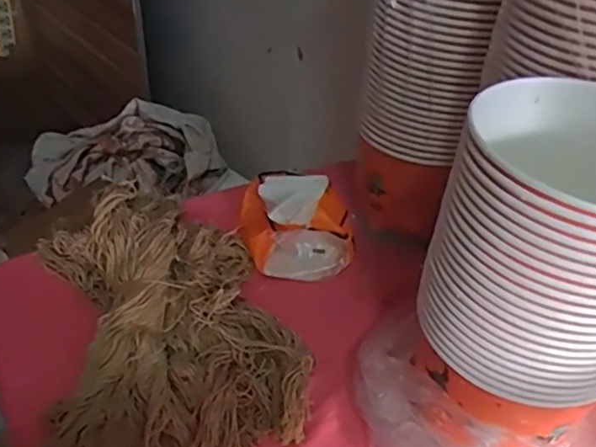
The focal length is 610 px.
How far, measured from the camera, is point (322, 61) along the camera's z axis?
1138 millimetres

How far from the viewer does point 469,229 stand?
0.386 metres

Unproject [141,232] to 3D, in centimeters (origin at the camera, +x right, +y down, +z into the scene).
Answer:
(-16.8, 1.0, 65.7)

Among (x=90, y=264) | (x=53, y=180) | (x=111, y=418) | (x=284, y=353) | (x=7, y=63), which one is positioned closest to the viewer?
(x=111, y=418)

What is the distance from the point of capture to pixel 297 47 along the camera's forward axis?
1153 millimetres

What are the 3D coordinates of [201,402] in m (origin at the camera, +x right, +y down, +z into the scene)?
(-0.083, 0.154, 0.518)

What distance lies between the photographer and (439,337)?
0.446 metres

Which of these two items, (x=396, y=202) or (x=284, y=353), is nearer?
(x=284, y=353)

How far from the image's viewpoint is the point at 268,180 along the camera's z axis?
0.740m

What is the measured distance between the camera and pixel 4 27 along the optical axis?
6.813ft

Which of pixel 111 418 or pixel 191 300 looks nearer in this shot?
pixel 111 418

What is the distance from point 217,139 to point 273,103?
18.3cm

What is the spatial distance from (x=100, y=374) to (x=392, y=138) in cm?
38.2

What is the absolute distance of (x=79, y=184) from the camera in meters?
1.263

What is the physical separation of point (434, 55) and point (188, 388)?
15.30 inches

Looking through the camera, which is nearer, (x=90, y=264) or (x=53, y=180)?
(x=90, y=264)

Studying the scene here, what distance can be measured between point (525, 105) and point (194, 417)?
1.191ft

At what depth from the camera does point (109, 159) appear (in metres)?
1.238

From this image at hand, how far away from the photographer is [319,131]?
1229 millimetres

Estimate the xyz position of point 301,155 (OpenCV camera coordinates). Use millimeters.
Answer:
(8, -142, 1287)

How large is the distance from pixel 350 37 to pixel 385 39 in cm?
48.0

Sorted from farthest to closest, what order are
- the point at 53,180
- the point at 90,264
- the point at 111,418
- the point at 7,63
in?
1. the point at 7,63
2. the point at 53,180
3. the point at 90,264
4. the point at 111,418

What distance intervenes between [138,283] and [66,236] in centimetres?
13.7
